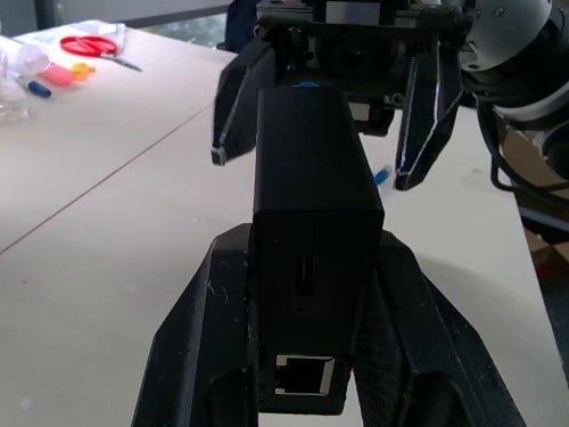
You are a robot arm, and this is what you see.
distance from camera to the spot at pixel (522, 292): 36 cm
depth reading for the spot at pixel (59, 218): 34 cm
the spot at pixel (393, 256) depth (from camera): 8 cm
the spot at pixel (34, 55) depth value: 51 cm
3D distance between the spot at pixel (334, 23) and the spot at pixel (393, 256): 10 cm
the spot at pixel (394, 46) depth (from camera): 16 cm
